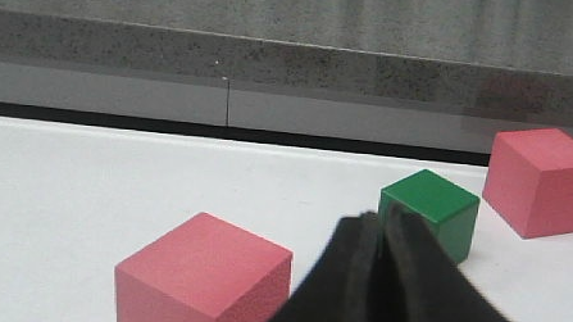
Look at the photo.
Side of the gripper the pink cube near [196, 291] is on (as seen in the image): left
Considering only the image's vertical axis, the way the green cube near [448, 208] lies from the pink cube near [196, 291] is up.
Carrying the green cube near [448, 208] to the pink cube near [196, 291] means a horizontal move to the left in the frame.
